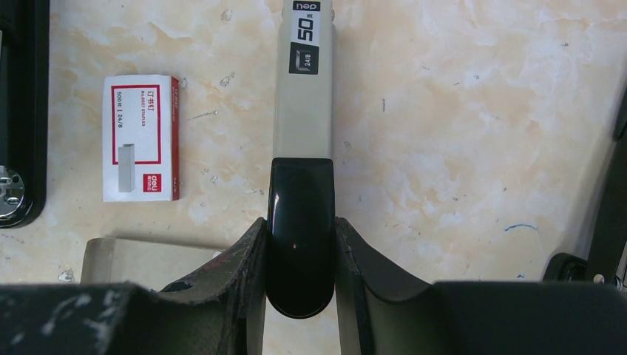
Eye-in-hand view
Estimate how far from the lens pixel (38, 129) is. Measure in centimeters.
18.0 centimeters, roughly.

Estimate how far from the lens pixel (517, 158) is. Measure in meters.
Approximately 0.181 meters.

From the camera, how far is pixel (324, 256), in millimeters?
I'd estimate 121 millimeters.

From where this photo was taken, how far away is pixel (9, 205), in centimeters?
Its depth is about 17.5 centimeters.

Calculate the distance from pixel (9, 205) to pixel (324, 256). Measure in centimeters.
About 18.1 centimeters, straight-line.

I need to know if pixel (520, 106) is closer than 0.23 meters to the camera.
Yes.

